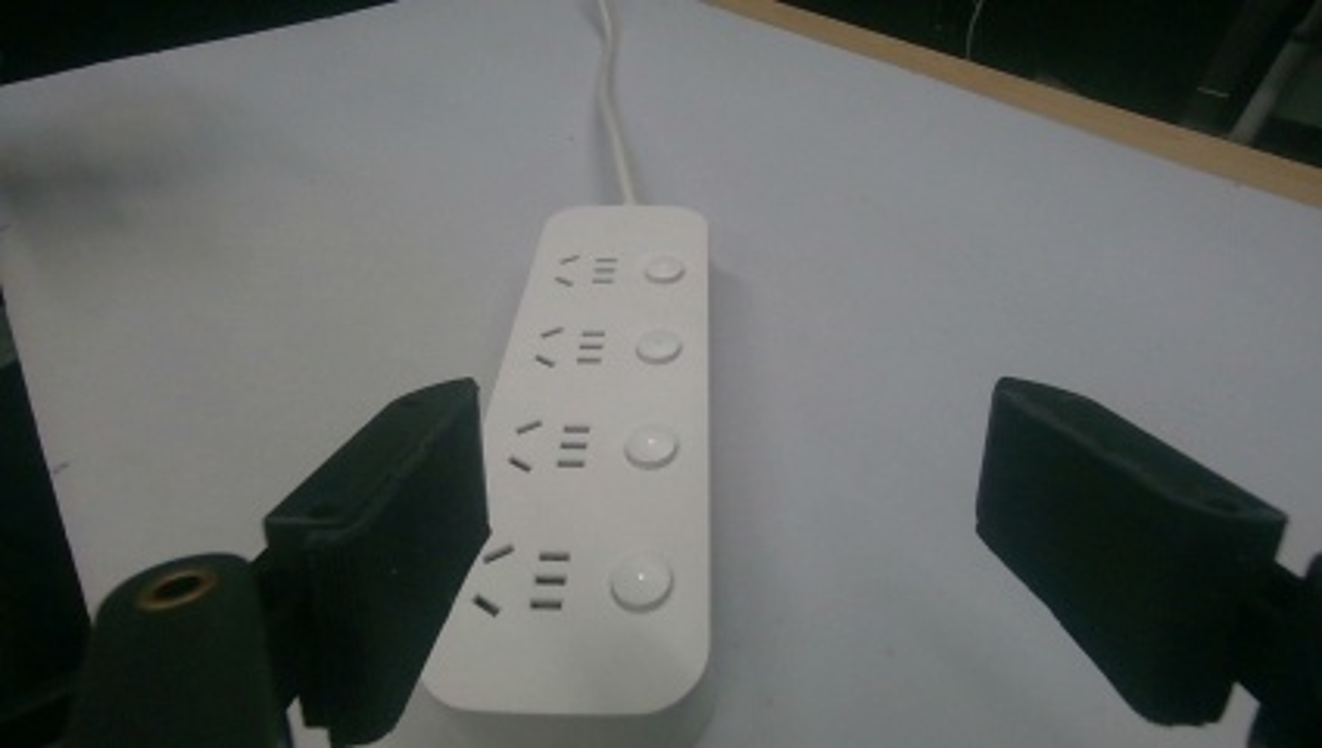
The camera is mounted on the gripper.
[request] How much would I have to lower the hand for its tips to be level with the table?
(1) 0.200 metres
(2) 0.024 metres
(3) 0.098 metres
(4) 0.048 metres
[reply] 3
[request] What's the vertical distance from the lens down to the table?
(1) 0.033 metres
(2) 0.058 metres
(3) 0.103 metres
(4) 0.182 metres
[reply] 4
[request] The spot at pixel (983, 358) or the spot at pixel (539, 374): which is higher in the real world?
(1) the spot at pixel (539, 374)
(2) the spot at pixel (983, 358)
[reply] 1
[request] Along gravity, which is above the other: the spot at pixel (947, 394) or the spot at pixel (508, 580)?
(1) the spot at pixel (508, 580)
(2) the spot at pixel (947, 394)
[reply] 1
